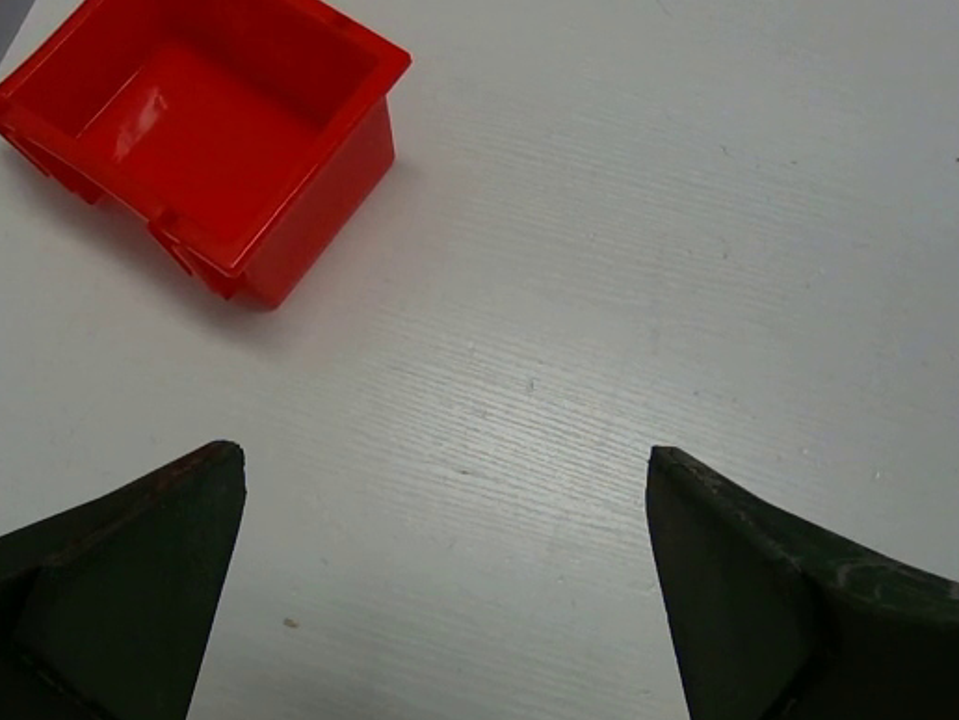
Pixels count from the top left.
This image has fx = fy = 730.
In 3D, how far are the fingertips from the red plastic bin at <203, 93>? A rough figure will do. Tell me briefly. The red plastic bin at <203, 93> is 32 centimetres away.
